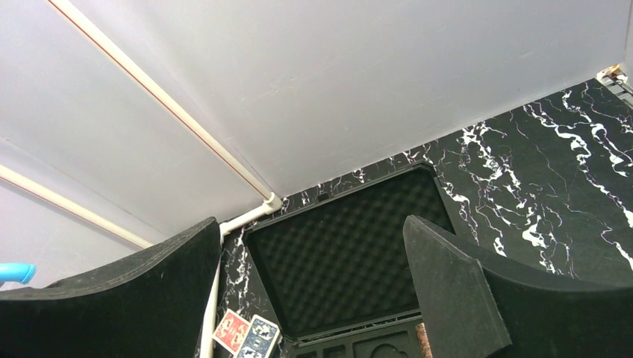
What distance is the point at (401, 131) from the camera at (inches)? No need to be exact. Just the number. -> 29
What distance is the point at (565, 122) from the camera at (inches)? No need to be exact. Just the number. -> 24
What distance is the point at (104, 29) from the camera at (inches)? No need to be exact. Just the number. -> 22
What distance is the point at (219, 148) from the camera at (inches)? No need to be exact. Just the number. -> 27
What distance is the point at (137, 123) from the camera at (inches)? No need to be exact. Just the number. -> 28
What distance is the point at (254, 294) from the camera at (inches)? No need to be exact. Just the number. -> 29
